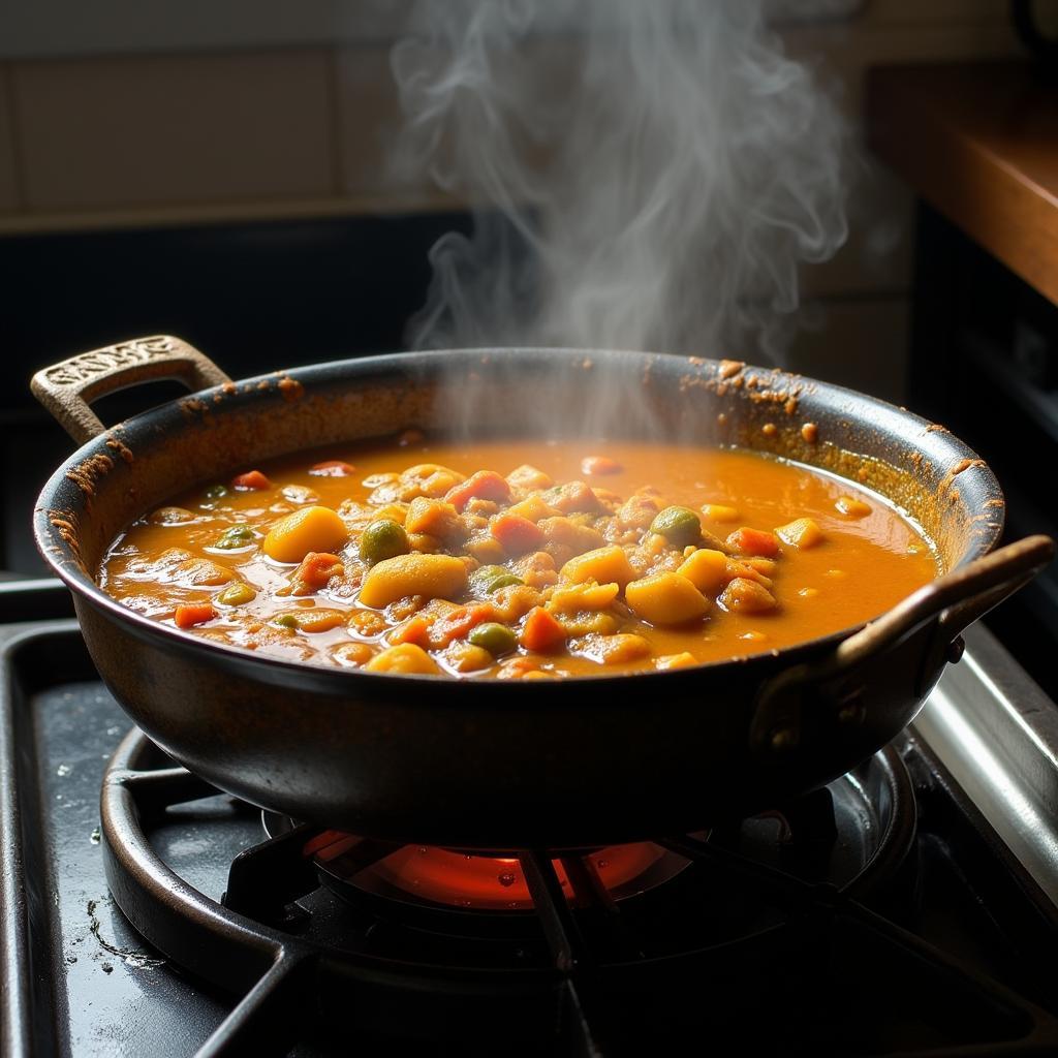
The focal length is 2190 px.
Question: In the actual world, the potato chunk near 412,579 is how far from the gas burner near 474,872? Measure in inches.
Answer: About 3.8 inches.

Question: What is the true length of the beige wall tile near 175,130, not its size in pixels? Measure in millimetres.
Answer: 151 millimetres.

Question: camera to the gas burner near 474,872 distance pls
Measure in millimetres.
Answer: Close to 671 millimetres.

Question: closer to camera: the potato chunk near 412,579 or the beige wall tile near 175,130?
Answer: It looks like the potato chunk is nearer.

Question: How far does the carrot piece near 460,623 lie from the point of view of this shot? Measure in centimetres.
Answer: It's roughly 68.1 centimetres from the lens.

